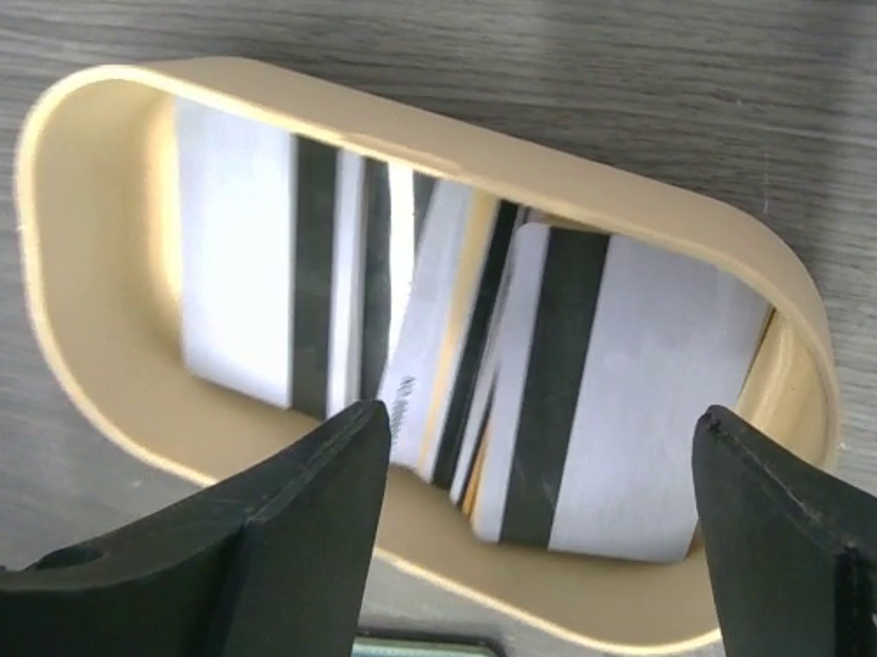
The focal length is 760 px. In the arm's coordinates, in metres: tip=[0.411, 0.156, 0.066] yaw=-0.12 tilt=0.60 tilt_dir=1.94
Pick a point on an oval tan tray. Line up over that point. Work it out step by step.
Oval tan tray: at (97, 149)
Spot straight below the gripper: (564, 382)
Gap right in the image ~ -0.118 m
Gap up in the image ~ 0.047 m
Image right, in the arm's axes = (cos(yaw), sin(yaw)) = (cos(-0.12), sin(-0.12)) = (0.993, -0.120)
Image up, in the arm's axes = (-sin(yaw), cos(yaw)) = (0.120, 0.993)
Move = gap right * image right + gap up * image up = -0.118 * (0.993, -0.120) + 0.047 * (0.120, 0.993) = (-0.112, 0.061) m
New position = tip + move = (0.411, 0.156) + (-0.112, 0.061) = (0.299, 0.217) m
Distance to move = sqrt((-0.112)**2 + 0.061**2) = 0.128 m
Lined up before the move (within 0.02 m)? 0.128 >= 0.02, so no
